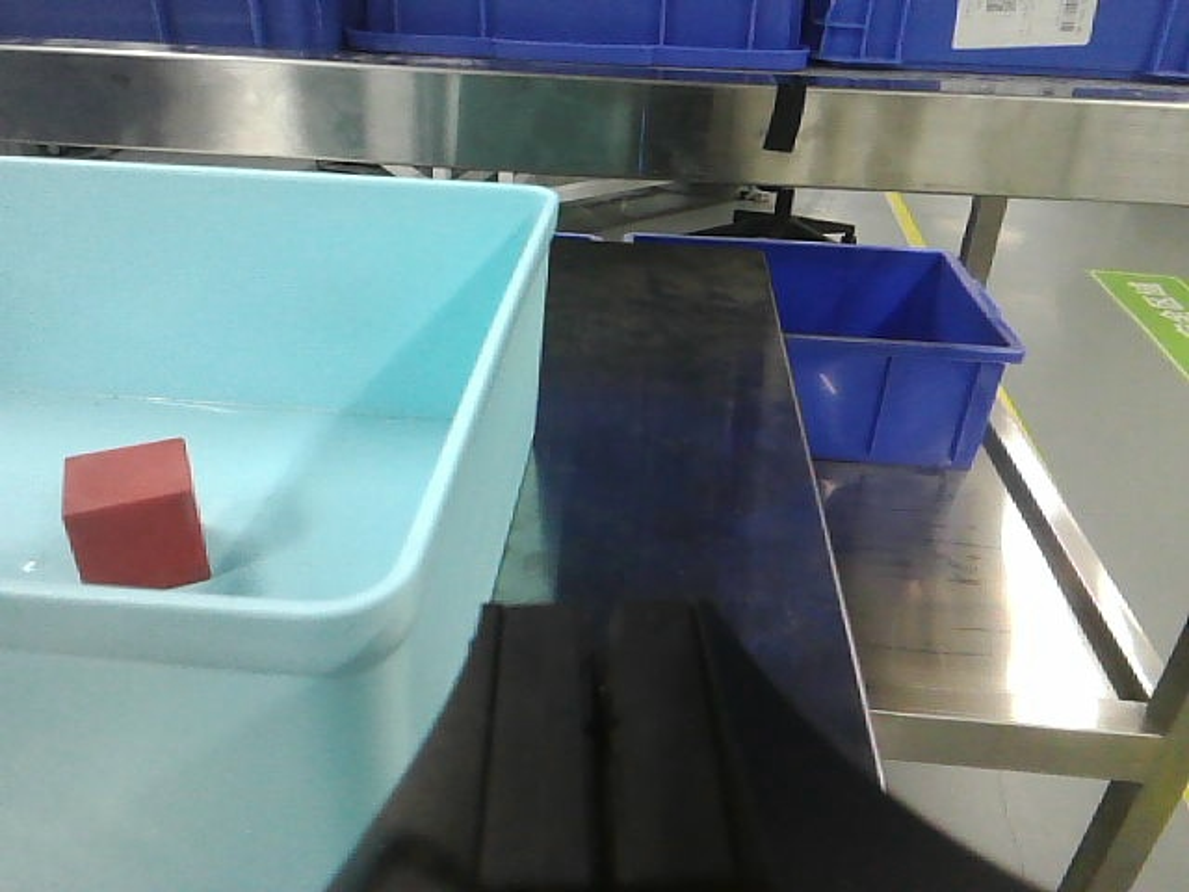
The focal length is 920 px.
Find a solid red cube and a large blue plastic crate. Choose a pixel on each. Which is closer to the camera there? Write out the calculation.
Solid red cube: at (130, 510), depth ≈ 27.8 cm
Large blue plastic crate: at (621, 32), depth ≈ 71.5 cm
Compare the depths: 27.8 < 71.5
Closer: solid red cube
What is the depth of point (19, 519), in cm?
32.7
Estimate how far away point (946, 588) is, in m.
0.99
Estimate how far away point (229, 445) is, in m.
0.37
